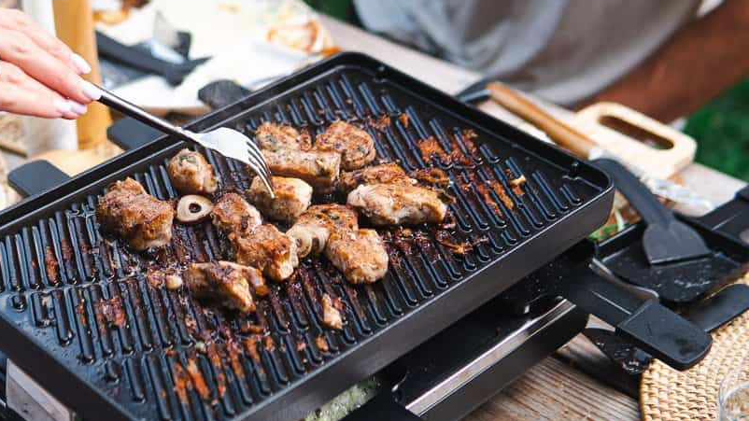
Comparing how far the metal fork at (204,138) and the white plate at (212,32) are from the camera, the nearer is the metal fork.
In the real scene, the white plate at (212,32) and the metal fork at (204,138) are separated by 318 mm, point to point.
